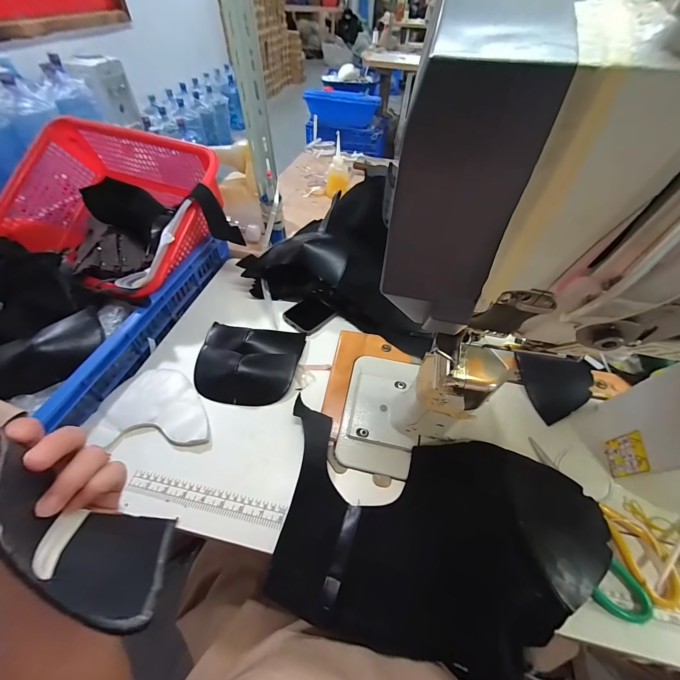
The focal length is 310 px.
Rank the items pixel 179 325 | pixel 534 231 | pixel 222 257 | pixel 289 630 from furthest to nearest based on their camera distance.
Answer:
1. pixel 222 257
2. pixel 179 325
3. pixel 289 630
4. pixel 534 231

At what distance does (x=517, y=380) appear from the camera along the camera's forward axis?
0.482m

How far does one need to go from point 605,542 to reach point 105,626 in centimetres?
48.6

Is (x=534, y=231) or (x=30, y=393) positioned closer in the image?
(x=534, y=231)

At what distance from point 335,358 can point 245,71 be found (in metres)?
0.474

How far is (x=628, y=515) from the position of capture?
38.0 centimetres

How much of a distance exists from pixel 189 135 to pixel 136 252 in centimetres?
211.5

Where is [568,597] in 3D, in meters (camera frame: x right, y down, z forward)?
(0.244, 0.275, 0.327)

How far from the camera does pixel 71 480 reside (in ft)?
0.680

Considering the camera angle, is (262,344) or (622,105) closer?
(622,105)

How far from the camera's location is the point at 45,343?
0.438m

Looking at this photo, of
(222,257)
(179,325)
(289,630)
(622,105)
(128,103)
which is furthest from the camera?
(128,103)

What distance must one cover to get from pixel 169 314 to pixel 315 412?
1.166ft

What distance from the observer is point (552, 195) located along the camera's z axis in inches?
4.79

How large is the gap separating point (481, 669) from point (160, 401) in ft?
1.691

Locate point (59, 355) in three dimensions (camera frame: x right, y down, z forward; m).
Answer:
(-0.410, 0.023, 0.448)

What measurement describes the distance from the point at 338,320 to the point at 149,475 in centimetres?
37.9

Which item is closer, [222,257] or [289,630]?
[289,630]

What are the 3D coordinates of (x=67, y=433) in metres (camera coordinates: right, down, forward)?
(-0.193, 0.066, 0.217)

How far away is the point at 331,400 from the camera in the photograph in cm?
47.2

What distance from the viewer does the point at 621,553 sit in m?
0.350

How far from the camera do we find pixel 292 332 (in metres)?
0.567

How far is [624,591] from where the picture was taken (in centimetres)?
33.4
